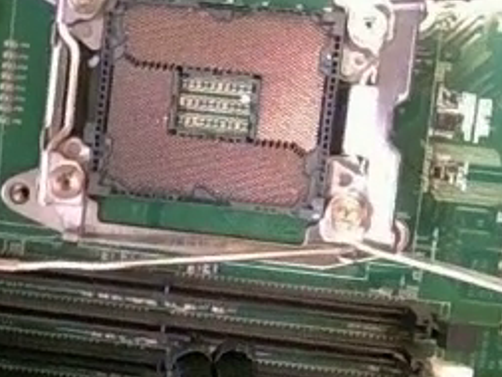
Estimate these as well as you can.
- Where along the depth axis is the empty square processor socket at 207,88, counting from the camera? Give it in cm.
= 19.6
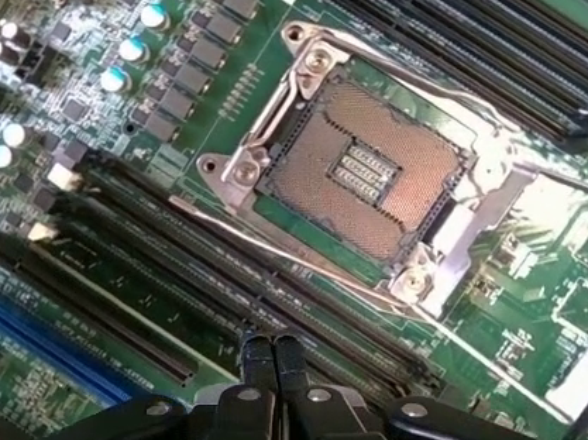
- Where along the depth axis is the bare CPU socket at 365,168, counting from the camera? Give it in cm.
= 19.6
